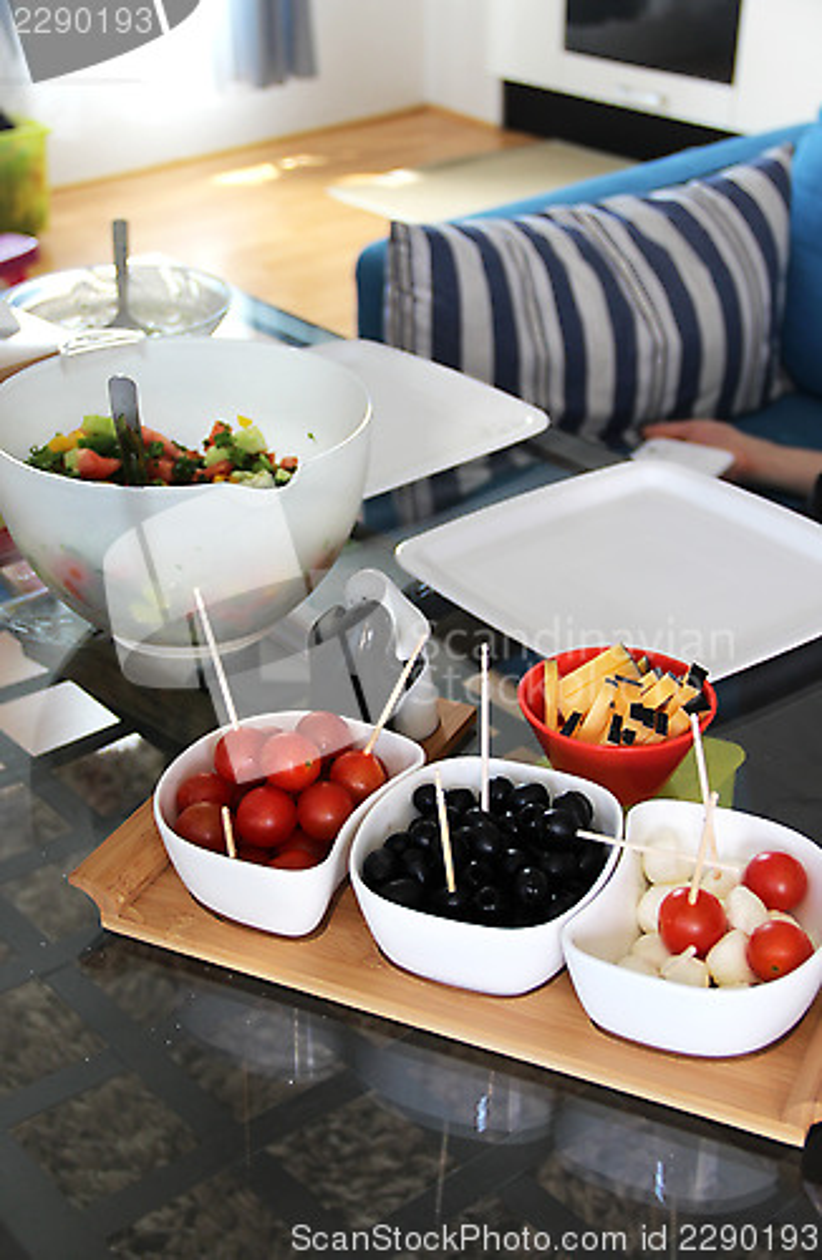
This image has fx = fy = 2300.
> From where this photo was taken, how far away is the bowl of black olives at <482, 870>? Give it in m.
I'd estimate 0.999 m.
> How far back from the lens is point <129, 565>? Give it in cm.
The depth is 116.4 cm.
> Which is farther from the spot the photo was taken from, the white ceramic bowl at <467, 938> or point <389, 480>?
Point <389, 480> is farther.
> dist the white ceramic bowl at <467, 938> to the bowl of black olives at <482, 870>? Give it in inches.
About 1.3 in apart.
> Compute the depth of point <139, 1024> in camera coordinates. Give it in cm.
It's about 100.0 cm away.
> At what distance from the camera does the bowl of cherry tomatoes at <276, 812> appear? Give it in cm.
Estimated at 104.6 cm.
